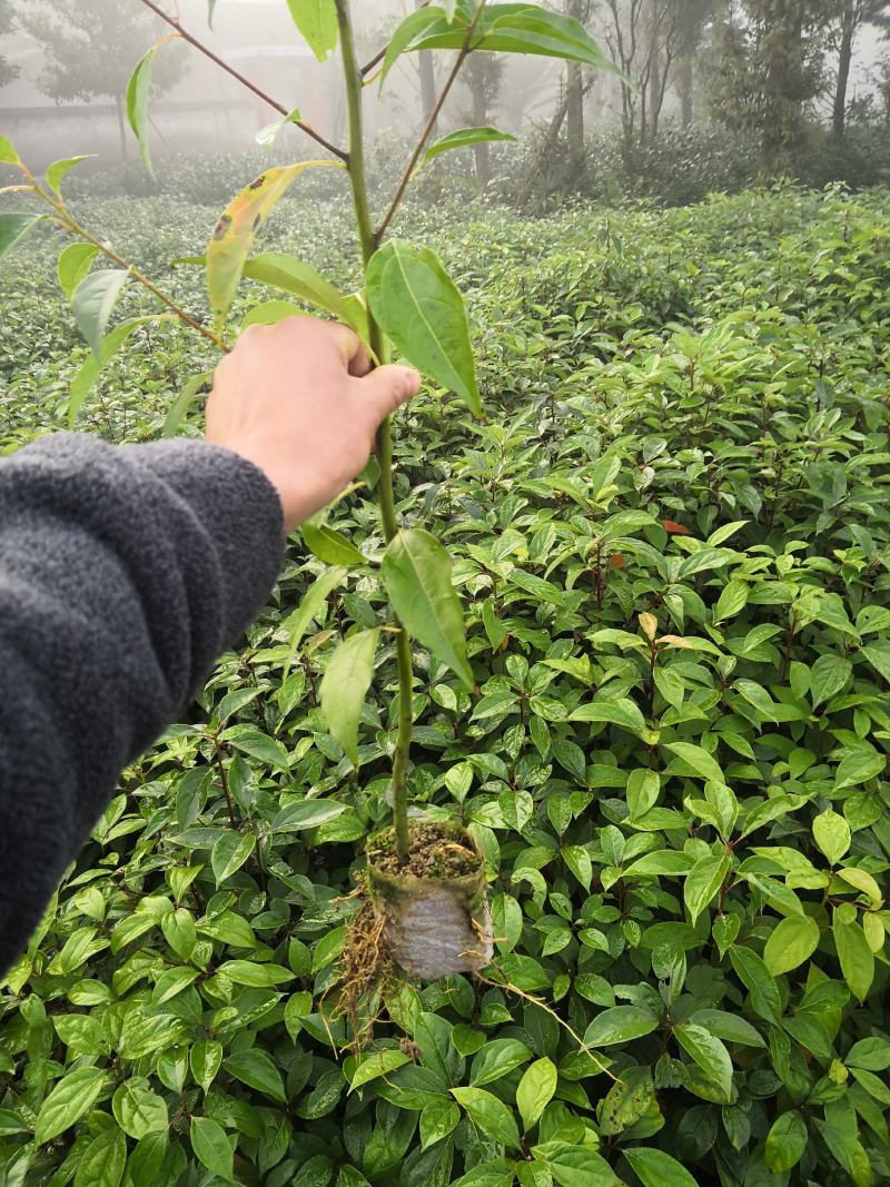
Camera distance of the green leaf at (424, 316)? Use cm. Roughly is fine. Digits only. 46
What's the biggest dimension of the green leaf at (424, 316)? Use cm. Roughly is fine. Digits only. 10
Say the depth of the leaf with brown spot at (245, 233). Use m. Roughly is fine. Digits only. 0.51
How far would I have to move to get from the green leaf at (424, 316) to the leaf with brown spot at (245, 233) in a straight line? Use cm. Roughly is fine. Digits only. 13
